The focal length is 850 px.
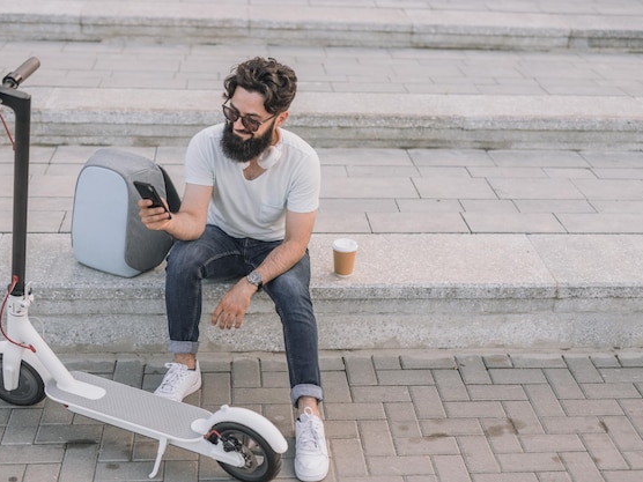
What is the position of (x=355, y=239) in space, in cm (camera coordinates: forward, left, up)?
(423, -17, 1)

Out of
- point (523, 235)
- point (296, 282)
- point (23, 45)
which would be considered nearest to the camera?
point (296, 282)

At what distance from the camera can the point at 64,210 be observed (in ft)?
14.5

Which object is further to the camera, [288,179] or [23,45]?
[23,45]

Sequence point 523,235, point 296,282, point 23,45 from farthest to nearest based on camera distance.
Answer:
point 23,45 → point 523,235 → point 296,282

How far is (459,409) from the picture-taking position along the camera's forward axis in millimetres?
3611

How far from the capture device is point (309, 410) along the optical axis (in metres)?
3.33

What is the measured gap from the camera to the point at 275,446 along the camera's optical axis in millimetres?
3000

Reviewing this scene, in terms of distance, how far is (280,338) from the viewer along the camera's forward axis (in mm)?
3908

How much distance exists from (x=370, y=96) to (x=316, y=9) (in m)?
1.80

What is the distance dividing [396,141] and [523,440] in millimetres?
2521

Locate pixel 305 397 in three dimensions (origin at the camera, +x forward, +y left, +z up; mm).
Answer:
(3340, 61, -613)

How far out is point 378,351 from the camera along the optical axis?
3.97 metres

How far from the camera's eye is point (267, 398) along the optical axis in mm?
3628

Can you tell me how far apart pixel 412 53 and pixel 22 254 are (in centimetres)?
462

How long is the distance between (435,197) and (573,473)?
1.96 m

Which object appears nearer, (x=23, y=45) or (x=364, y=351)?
(x=364, y=351)

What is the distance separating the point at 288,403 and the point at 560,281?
4.51ft

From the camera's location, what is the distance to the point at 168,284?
3.40m

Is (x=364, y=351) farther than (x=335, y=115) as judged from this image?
No

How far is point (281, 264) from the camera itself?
3402mm

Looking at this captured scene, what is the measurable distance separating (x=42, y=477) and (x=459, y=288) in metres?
1.92

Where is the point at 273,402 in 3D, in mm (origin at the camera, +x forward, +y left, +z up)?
(3601, 203, -685)
